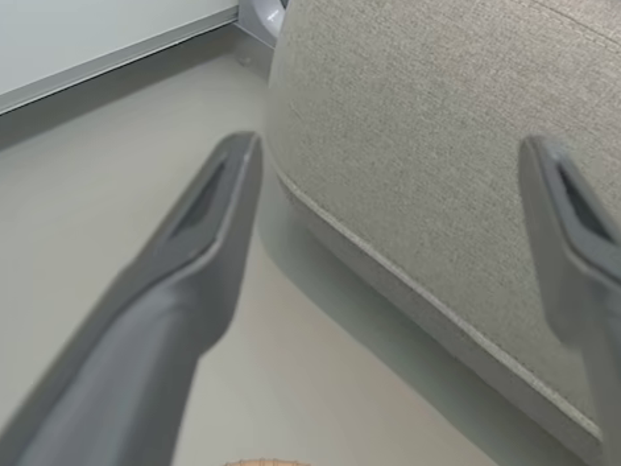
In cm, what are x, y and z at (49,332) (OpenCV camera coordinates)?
(-19.6, 7.2, 52.5)

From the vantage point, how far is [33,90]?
0.595 metres

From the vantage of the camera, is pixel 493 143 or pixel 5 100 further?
pixel 5 100

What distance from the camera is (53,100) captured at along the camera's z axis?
2.260ft

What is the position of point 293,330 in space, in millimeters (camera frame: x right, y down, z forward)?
(-11, 77, 553)

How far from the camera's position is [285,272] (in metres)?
0.587

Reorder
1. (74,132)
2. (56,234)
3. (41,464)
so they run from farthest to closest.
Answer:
(74,132), (56,234), (41,464)

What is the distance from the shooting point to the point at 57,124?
0.667 meters

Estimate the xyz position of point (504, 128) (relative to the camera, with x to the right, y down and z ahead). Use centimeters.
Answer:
(10.6, -5.6, 33.4)

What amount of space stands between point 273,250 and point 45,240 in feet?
0.641

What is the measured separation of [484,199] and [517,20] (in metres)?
0.104

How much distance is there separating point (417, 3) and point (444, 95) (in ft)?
0.185

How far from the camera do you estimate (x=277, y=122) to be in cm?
47.7

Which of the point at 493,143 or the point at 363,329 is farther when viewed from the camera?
the point at 363,329

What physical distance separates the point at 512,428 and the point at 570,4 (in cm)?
34.4

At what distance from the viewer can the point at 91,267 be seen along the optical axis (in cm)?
56.7

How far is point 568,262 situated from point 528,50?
0.271 metres

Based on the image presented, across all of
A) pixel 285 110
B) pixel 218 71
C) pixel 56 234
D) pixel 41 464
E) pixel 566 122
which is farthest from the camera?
pixel 218 71

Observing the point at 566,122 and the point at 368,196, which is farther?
the point at 368,196

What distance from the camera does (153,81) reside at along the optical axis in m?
0.729

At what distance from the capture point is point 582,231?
8.2cm

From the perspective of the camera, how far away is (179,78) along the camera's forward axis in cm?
73.9

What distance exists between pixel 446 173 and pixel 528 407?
188mm
